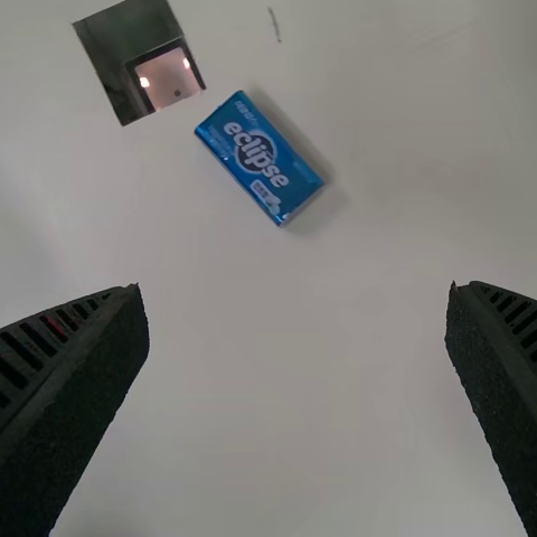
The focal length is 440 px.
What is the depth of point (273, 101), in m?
0.27
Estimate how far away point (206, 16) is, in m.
0.26
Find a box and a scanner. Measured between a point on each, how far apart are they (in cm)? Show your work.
Box: at (258, 159), depth ~ 25.5 cm
Scanner: at (166, 77), depth ~ 26.6 cm
Gap across the image ~ 7.9 cm
Depth gap = 26.6 - 25.5 = 1.1 cm
Distance = sqrt(gap across the image**2 + depth gap**2) = sqrt(7.9**2 + 1.1**2) = 8.0 cm
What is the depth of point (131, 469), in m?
0.28
